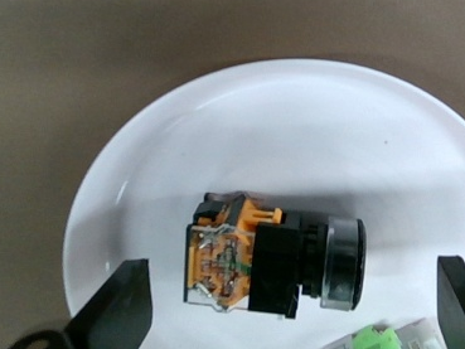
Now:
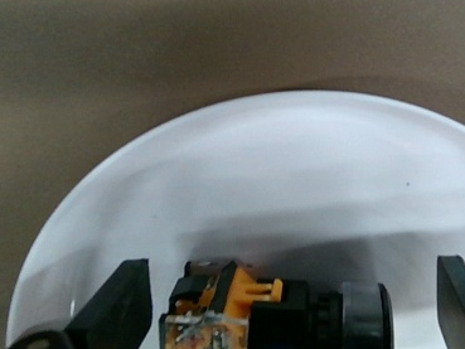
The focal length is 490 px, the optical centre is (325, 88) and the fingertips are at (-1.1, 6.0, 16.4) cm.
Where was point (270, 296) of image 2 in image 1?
[272, 219]
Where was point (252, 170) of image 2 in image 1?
[262, 122]
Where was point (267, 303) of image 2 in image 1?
[269, 223]
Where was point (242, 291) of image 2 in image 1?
[250, 215]
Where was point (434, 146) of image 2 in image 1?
[409, 113]
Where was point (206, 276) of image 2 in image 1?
[221, 202]
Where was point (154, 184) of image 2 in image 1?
[185, 129]
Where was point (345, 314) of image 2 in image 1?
[329, 238]
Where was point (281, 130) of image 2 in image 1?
[287, 91]
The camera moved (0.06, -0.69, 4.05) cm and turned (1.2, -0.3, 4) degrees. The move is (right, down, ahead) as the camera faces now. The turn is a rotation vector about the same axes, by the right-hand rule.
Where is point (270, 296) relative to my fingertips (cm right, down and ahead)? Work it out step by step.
In image 1: (272, 219)
Lens distortion: small
Without the rotation = (272, 219) rotated by (-1.2, 0.3, -4) degrees = (284, 233)
Disparity in y = 233 - 296 = -63 px
Pixels from centre = 233 - 88 = 145 px
Depth = (focal length * move down - pixels from centre * move ahead) / disparity = (490 * (-0.69) - 145 * 4.05) / (-63) = (-338.1 - 587.25) / (-63) = -925.35 / (-63) = 14.7 cm
Right of the camera = (x - centre x) * depth / focal length = (270 - 325) * 14.7 / 490 = -1.6 cm
Down from the camera = (y - centre y) * depth / focal length = (296 - 88) * 14.7 / 490 = 6.2 cm
Offset = (right, down, depth) - fingertips = (-1.6, 6.2, 14.7) - (-1.1, 6.0, 16.4) = (-0.5, 0.2, -1.7) cm
Between the fingers? yes
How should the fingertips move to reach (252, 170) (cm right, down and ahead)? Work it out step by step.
In image 1: (262, 122)
Lens distortion: small
Without the rotation = (262, 122) rotated by (-1.2, 0.3, -4) degrees = (267, 137)
Disparity in y = 137 - 170 = -33 px
Pixels from centre = 137 - 88 = 49 px
Depth = (focal length * move down - pixels from centre * move ahead) / disparity = (490 * (-0.69) - 49 * 4.05) / (-33) = (-338.1 - 198.45) / (-33) = -536.55 / (-33) = 16.3 cm
Right of the camera = (x - centre x) * depth / focal length = (252 - 325) * 16.3 / 490 = -2.4 cm
Down from the camera = (y - centre y) * depth / focal length = (170 - 88) * 16.3 / 490 = 2.7 cm
Offset = (right, down, depth) - fingertips = (-2.4, 2.7, 16.3) - (-1.1, 6.0, 16.4) = (-1.3, -3.3, -0.1) cm
Between the fingers? no
